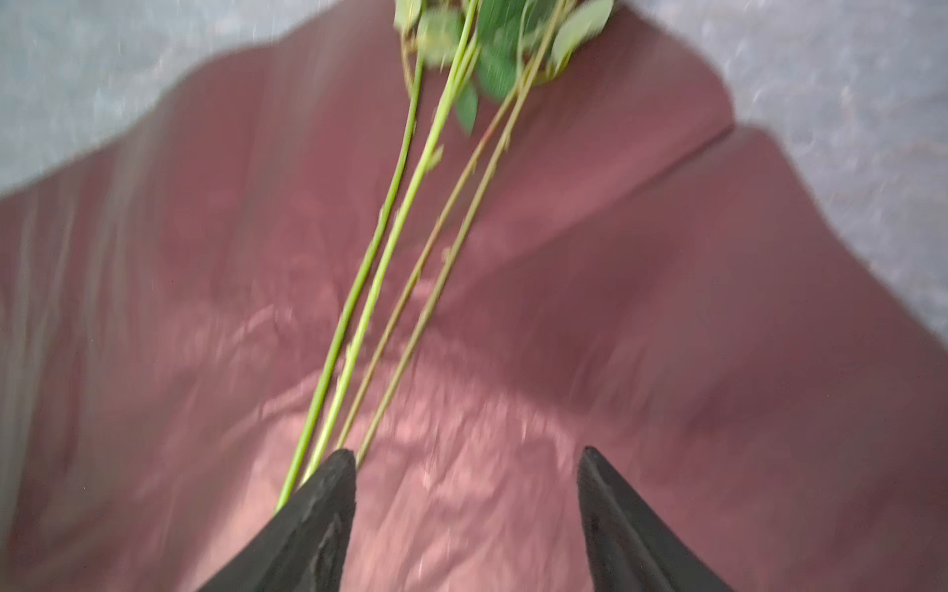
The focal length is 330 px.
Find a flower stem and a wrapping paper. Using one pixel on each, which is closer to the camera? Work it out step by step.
Flower stem: at (498, 118), depth ≈ 23.3 cm
Wrapping paper: at (663, 321), depth ≈ 18.8 cm
Comparison: 18.8 < 23.3
Closer: wrapping paper
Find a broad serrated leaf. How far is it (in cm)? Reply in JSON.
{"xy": [584, 23], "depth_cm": 20.9}
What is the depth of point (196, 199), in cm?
25.9
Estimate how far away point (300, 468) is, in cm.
20.0
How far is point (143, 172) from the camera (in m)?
0.274
